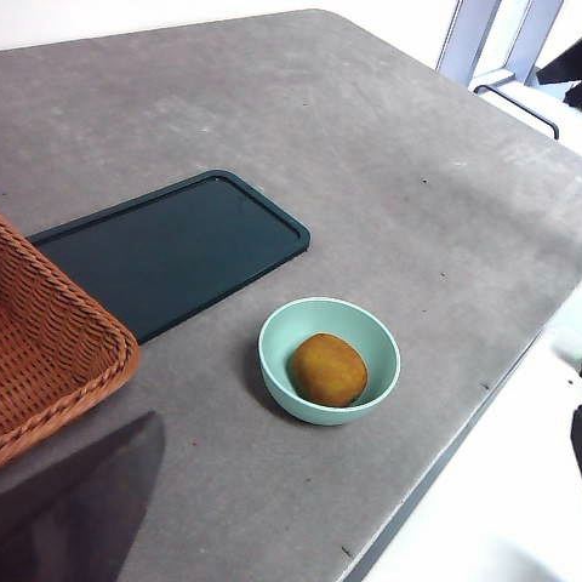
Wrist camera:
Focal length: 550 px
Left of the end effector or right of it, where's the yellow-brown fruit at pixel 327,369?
Left
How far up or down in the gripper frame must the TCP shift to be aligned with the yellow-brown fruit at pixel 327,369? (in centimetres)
15.1 cm down
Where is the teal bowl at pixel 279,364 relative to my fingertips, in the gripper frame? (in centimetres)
8.2 cm left, 16.0 cm down and 32.8 cm forward
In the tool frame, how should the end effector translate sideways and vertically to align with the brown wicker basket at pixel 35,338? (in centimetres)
26.9 cm left and 12.0 cm down
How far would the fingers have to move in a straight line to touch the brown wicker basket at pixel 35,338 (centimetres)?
41.9 cm
